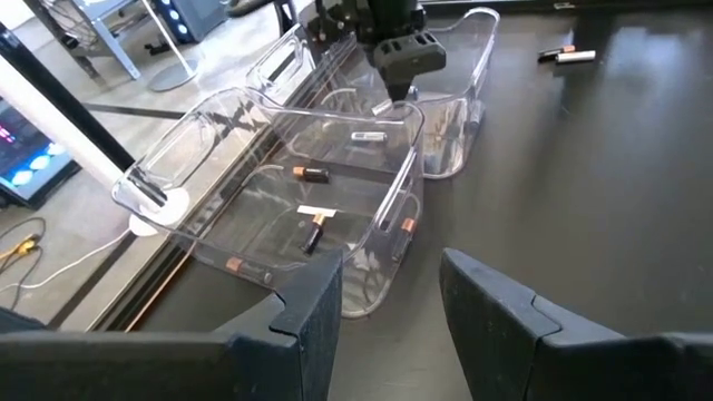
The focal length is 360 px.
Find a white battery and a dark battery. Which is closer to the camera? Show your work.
White battery: at (580, 56), depth: about 45.1 cm
Dark battery: at (404, 234), depth: about 33.3 cm
Depths: 33.3 < 45.1
Closer to the camera: dark battery
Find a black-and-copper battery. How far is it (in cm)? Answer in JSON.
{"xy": [308, 246], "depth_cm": 35.8}
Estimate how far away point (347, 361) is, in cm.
28.4
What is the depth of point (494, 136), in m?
0.405
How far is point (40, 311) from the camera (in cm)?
153.5
